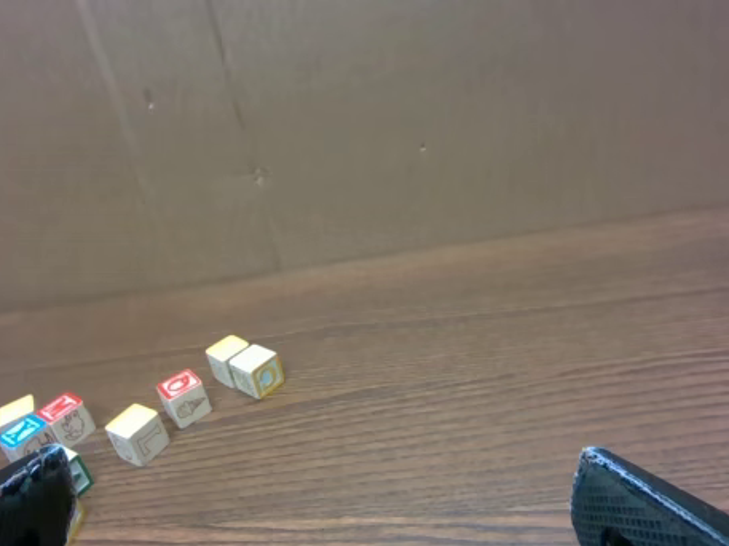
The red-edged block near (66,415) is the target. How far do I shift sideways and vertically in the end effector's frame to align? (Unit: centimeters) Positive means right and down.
[-20.7, 19.9]
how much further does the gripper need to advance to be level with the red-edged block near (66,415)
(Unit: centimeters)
26.3
